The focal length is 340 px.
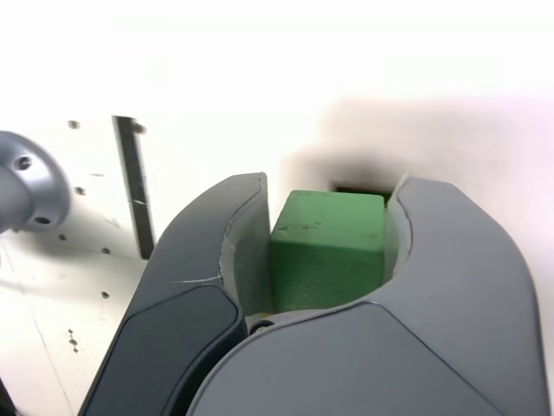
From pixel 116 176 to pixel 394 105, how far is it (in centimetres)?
24.9

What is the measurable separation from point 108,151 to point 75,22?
0.102m

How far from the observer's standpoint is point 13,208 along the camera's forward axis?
0.305 m

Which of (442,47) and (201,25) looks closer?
(442,47)

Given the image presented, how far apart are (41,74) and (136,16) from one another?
0.104 m

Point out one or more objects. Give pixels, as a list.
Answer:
- green cube (327, 251)

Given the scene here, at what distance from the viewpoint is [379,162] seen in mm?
265

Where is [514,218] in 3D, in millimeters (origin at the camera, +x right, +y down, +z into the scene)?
(191, 8, 266)

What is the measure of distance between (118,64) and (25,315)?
0.370m

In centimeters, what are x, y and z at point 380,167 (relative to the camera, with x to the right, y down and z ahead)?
(8.4, -3.2, 26.7)

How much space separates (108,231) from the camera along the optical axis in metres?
0.348

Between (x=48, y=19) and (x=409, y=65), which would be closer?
(x=409, y=65)

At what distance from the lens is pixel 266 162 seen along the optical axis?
282mm

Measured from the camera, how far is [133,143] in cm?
29.6

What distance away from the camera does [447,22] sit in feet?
0.708

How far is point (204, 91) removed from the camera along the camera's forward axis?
0.264 m

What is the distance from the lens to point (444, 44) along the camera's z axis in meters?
0.221

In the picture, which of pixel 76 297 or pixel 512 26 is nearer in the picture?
pixel 512 26
